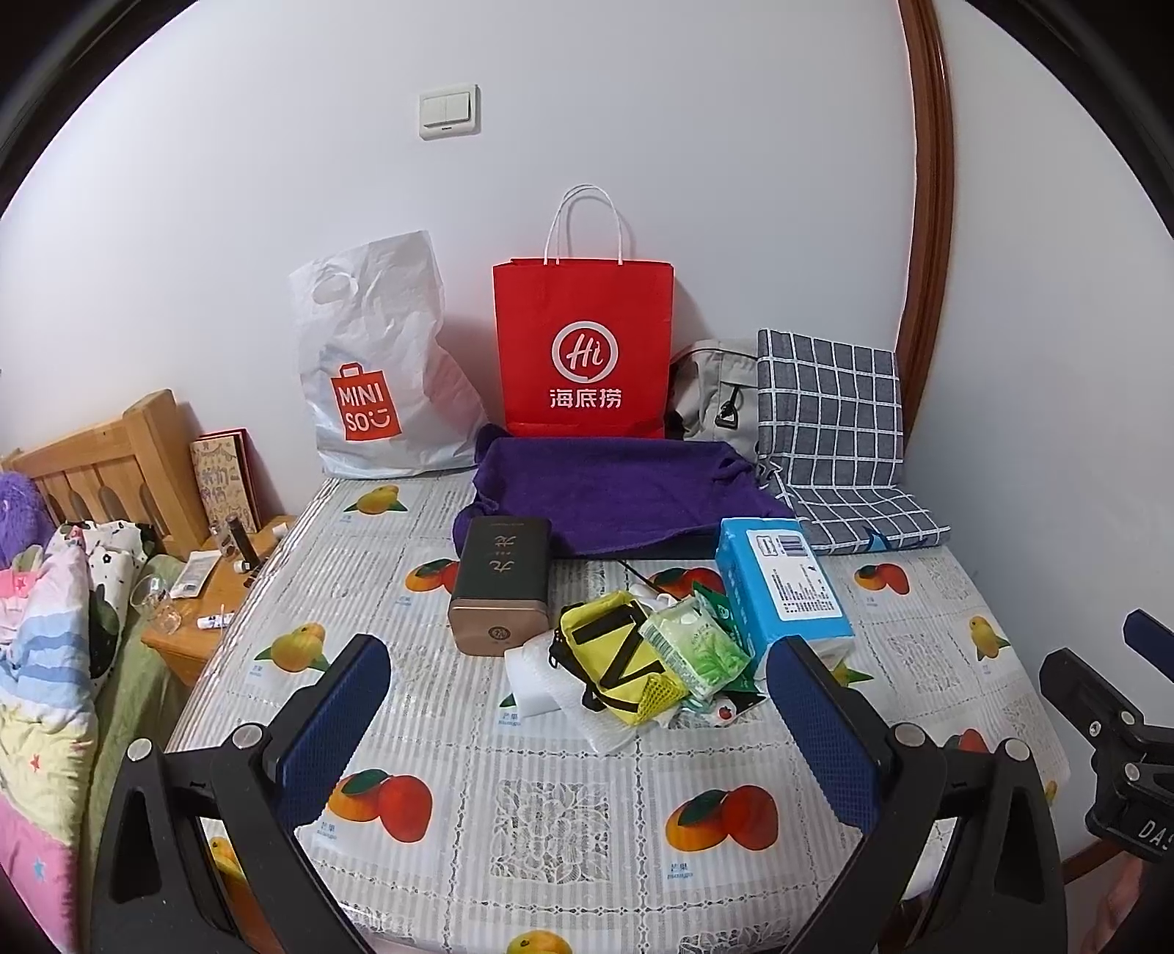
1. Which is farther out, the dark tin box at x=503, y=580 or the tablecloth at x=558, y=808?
the dark tin box
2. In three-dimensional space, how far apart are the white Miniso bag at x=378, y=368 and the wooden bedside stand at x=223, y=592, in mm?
534mm
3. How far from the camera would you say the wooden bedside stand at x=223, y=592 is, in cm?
61.5cm
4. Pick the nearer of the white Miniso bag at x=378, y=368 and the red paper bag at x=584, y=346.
the white Miniso bag
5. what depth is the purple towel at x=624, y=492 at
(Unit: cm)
56.8cm
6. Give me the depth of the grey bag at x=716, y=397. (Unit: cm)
61.1cm
